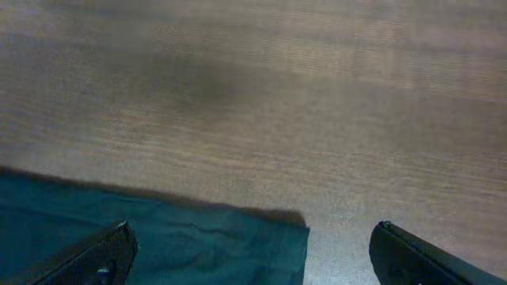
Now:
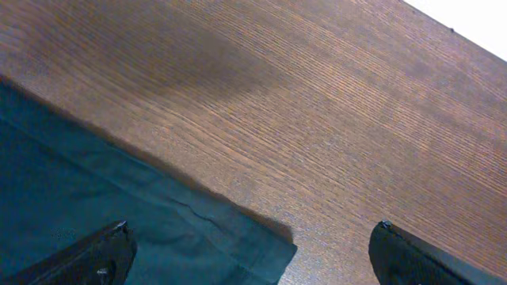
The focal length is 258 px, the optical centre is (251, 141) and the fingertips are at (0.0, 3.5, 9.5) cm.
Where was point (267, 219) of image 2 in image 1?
[273, 211]
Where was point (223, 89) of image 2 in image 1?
[190, 103]
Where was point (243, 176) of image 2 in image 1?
[236, 178]
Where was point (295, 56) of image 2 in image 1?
[248, 45]
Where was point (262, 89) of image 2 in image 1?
[229, 90]
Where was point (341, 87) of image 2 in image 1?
[303, 58]
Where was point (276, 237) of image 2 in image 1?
[285, 226]
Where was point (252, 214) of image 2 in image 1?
[256, 212]
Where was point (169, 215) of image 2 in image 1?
[179, 239]
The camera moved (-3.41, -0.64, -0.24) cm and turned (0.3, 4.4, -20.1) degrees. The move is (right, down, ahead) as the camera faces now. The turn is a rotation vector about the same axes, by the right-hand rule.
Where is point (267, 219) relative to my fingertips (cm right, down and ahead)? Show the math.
Same point in image 1: (273, 211)
Lens distortion: small
Without the rotation = (273, 211) rotated by (-0.3, -4.4, 20.1) degrees = (228, 212)
Disparity in x = 228 - 267 = -39 px
Pixels from centre = 228 - 251 = -23 px
Depth = (focal length * move right - pixels from centre * move ahead) / disparity = (258 * (-3.41) - (-23) * (-0.24)) / (-39) = (-879.78 - 5.52) / (-39) = -885.3 / (-39) = 22.7 cm
Right of the camera = (x - centre x) * depth / focal length = (267 - 251) * 22.7 / 258 = 1.4 cm
Down from the camera = (y - centre y) * depth / focal length = (219 - 141) * 22.7 / 258 = 6.9 cm
Offset = (right, down, depth) - fingertips = (1.4, 6.9, 22.7) - (0.0, 3.5, 9.5) = (1.4, 3.4, 13.2) cm
Between the fingers? no
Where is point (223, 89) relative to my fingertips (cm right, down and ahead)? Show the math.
Same point in image 1: (190, 103)
Lens distortion: small
Without the rotation = (190, 103) rotated by (-0.3, -4.4, 20.1) degrees = (186, 81)
Disparity in x = 186 - 223 = -37 px
Pixels from centre = 186 - 251 = -65 px
Depth = (focal length * move right - pixels from centre * move ahead) / disparity = (258 * (-3.41) - (-65) * (-0.24)) / (-37) = (-879.78 - 15.6) / (-37) = -895.38 / (-37) = 24.2 cm
Right of the camera = (x - centre x) * depth / focal length = (223 - 251) * 24.2 / 258 = -2.6 cm
Down from the camera = (y - centre y) * depth / focal length = (89 - 141) * 24.2 / 258 = -4.9 cm
Offset = (right, down, depth) - fingertips = (-2.6, -4.9, 24.2) - (0.0, 3.5, 9.5) = (-2.6, -8.4, 14.7) cm
Between the fingers? no
